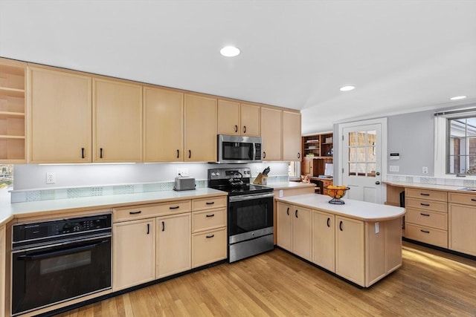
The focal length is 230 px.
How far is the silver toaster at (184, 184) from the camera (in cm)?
303.7
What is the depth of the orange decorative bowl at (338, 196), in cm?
280.1
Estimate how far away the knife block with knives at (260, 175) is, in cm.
369.9
